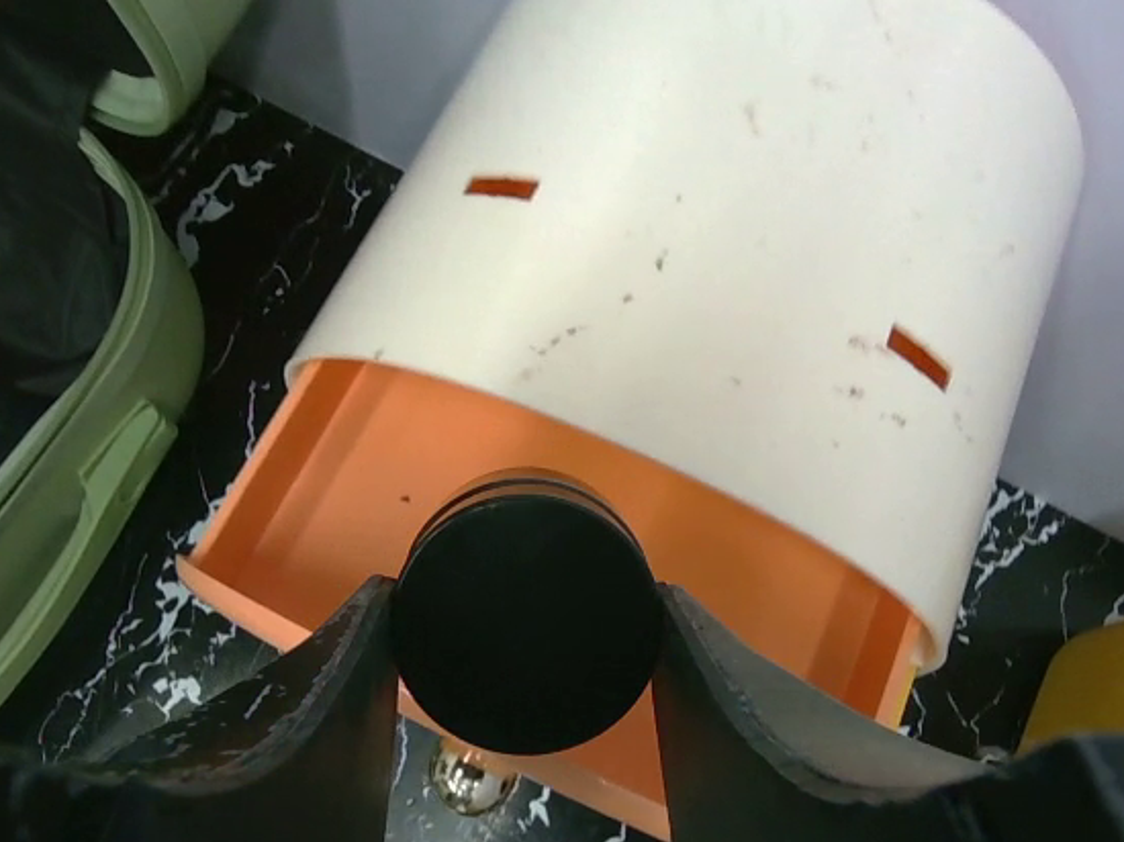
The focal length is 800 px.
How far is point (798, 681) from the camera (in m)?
0.093
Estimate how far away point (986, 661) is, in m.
0.417
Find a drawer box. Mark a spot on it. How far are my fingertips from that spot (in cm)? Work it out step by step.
Where the fingertips would meet: pixel (535, 603), depth ≈ 14.9 cm
Drawer box: pixel (742, 307), depth ≈ 18.8 cm
Forward = object depth - fingertip depth = 18.8 - 14.9 = 3.9 cm
Right of the fingertips ≈ 4.8 cm
Down from the fingertips ≈ -6.4 cm
Total distance = √(forward² + right² + down²) = √(3.9² + 4.8² + (-6.4)²) = 8.9 cm
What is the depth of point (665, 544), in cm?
25.1
